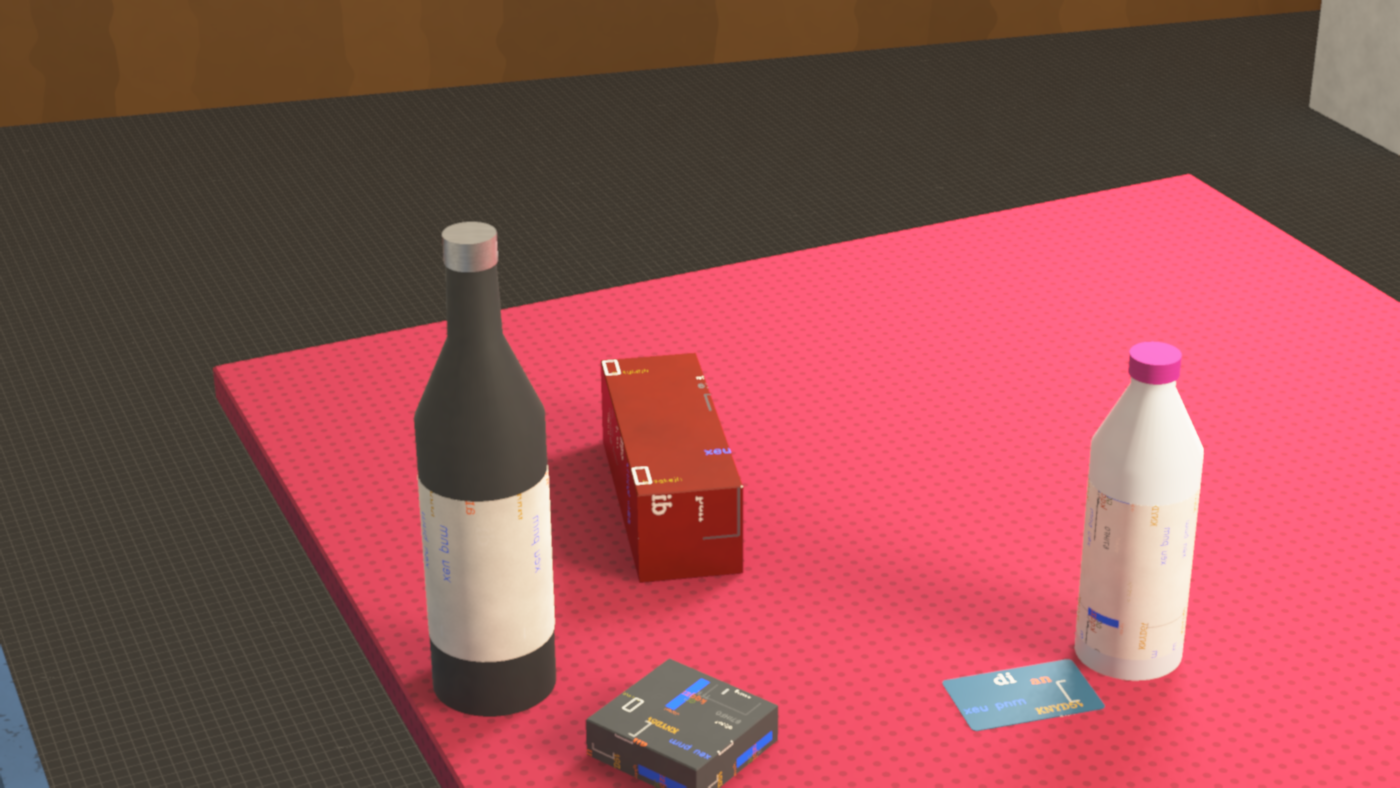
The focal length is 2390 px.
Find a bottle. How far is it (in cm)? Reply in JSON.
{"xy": [1139, 525], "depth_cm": 141.5}
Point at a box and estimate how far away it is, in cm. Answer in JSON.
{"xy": [671, 468], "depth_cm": 156.6}
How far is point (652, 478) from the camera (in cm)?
155.4
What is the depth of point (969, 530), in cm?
162.3
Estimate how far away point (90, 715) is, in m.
2.957
